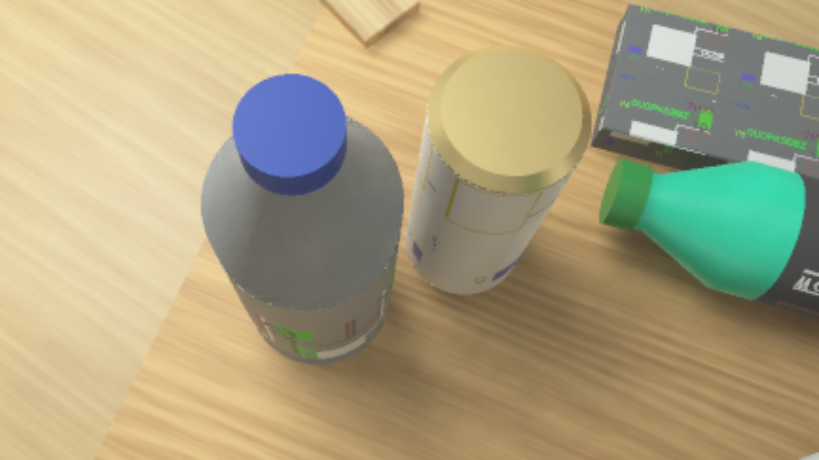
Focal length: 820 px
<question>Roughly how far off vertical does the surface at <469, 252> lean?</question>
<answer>0°.</answer>
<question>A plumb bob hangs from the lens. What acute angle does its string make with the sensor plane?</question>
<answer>70°.</answer>
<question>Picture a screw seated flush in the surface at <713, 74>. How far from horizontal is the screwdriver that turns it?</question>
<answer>90°.</answer>
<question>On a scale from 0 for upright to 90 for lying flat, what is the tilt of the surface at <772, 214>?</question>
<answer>81°.</answer>
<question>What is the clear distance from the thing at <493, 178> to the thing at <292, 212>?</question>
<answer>0.012 metres.</answer>
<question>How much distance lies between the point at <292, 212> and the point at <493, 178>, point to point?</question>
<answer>0.066 metres.</answer>
